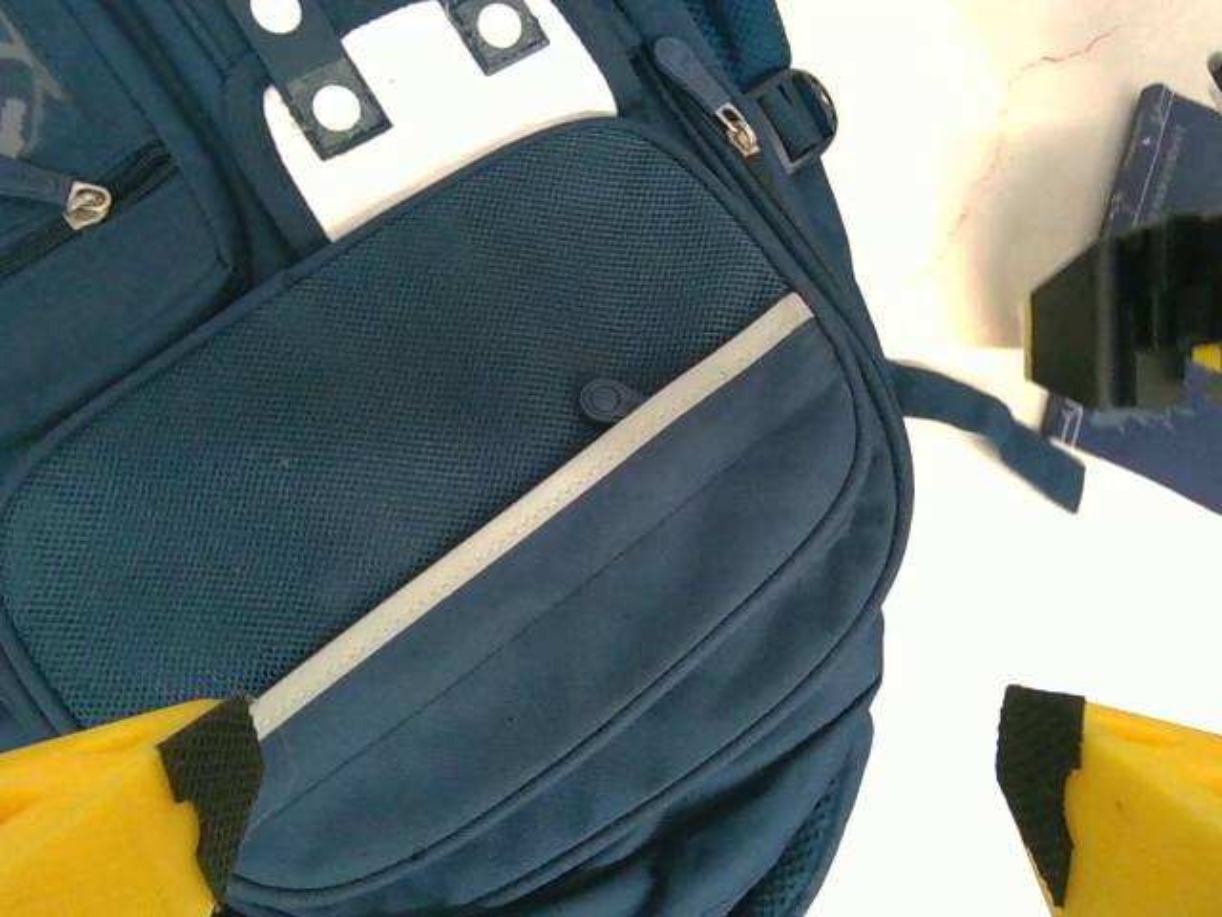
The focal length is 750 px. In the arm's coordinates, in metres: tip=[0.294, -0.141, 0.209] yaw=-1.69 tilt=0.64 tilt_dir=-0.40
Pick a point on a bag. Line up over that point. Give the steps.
Bag: at (478, 478)
Where the gripper would land: (539, 651)
Error right in the image ≈ -0.017 m
Error up in the image ≈ 0.047 m
Image right, in the arm's axes = (cos(yaw), sin(yaw)) = (cos(-1.69), sin(-1.69)) = (-0.119, -0.993)
Image up, in the arm's axes = (-sin(yaw), cos(yaw)) = (0.993, -0.119)
Move = error right · image right + error up · image up = -0.017 · (-0.119, -0.993) + 0.047 · (0.993, -0.119) = (0.049, 0.011) m
Goal = tip + move = (0.294, -0.141) + (0.049, 0.011) = (0.343, -0.130) m
Length of the move = √(0.049² + 0.011²) = 0.050 m
Lined up to begin with (within 0.02 m)? 0.050 ≥ 0.02, so no
